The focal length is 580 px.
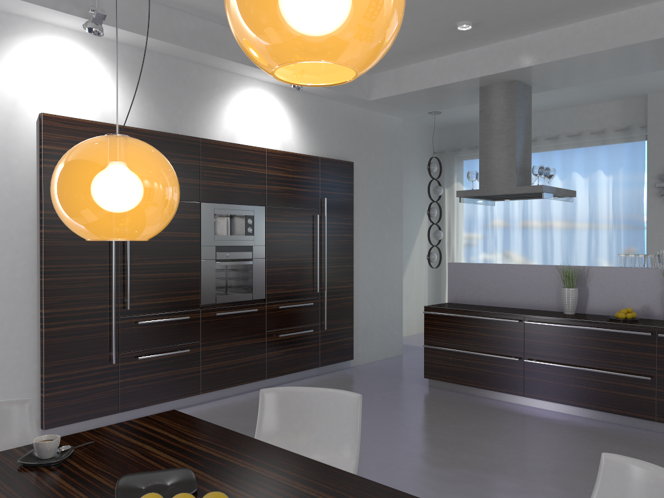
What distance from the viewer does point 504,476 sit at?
148 inches

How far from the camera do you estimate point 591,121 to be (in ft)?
27.1

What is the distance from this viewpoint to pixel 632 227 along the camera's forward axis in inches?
307

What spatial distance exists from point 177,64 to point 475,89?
10.4 ft

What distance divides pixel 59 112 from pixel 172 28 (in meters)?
1.17

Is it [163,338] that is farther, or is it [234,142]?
[234,142]

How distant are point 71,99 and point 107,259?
51.1 inches

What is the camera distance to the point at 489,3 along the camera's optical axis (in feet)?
15.6

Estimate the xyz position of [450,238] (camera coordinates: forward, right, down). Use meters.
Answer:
(9.74, 2.02, -0.18)

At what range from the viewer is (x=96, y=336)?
15.2 ft

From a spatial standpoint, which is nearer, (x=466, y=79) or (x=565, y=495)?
(x=565, y=495)

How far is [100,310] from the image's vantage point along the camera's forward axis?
4.67 m

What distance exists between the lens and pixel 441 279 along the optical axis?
9.89 meters

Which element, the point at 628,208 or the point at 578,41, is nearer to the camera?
the point at 578,41

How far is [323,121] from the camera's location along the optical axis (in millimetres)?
6662

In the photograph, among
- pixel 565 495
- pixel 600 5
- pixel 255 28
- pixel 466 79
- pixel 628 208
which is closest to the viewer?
pixel 255 28

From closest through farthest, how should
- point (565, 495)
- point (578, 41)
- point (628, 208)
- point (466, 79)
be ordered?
point (565, 495), point (578, 41), point (466, 79), point (628, 208)

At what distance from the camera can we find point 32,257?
4.34 m

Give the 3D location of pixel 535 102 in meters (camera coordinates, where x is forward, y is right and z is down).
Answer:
(8.12, 2.87, -2.07)

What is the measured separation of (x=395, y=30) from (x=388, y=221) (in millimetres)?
6510

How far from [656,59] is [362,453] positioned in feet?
14.4

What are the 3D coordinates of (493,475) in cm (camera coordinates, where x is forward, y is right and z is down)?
(375, 106, 148)

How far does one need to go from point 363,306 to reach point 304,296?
3.67 feet
